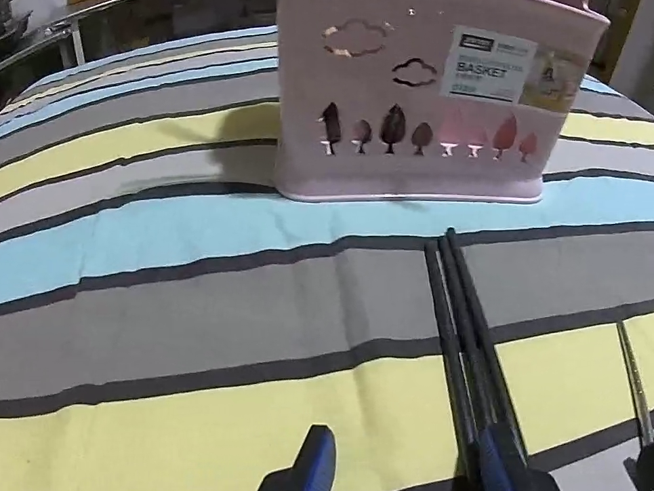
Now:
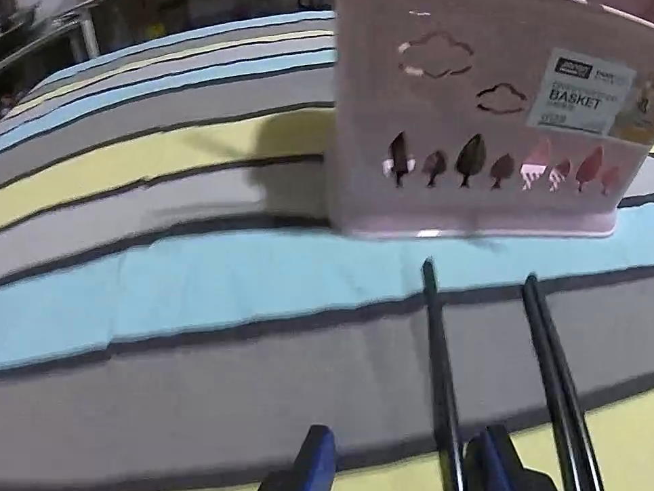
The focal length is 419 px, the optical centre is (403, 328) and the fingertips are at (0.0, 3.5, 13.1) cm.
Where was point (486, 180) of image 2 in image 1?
[408, 148]
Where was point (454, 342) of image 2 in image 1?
[372, 278]
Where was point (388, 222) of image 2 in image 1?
[325, 187]
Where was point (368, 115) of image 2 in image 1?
[304, 93]
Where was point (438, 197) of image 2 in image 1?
[368, 164]
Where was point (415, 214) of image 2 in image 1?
[348, 180]
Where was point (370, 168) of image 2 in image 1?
[307, 139]
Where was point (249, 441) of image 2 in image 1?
[185, 356]
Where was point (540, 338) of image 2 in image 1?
[453, 280]
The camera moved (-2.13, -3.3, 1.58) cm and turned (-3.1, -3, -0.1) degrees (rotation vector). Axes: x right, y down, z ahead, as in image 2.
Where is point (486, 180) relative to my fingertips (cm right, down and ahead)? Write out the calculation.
Same point in image 1: (408, 148)
Lens distortion: too large to triangulate
Depth ≈ 15.9 cm
Right of the camera ≈ 3.3 cm
Down from the camera ≈ -5.9 cm
Offset = (right, down, depth) − fingertips = (3.3, -5.9, 15.9) − (0.0, 3.5, 13.1) = (3.3, -9.4, 2.8) cm
Would closing now pinch that exact spot? no
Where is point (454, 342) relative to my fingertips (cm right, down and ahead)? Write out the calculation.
Same point in image 1: (372, 278)
Lens distortion: small
Corrected for the turn = (372, 278) rotated by (3.1, 3, 0.1) degrees = (394, 255)
Parallax in y = 255 − 342 = -87 px
Pixels from centre = 255 − 328 = -73 px
Depth = (focal length × move down − pixels from centre × move ahead) / parallax = (419 × (-3.3) − (-73) × 1.58) / (-87) = (-1382.7 − (-115.34)) / (-87) = -1267.36 / (-87) = 14.6 cm
Right of the camera = (x − centre x) × depth / focal length = (454 − 403) × 14.6 / 419 = 1.8 cm
Down from the camera = (y − centre y) × depth / focal length = (342 − 328) × 14.6 / 419 = 0.5 cm
Offset = (right, down, depth) − fingertips = (1.8, 0.5, 14.6) − (0.0, 3.5, 13.1) = (1.8, -3.0, 1.5) cm
Would closing now pinch that exact spot? no
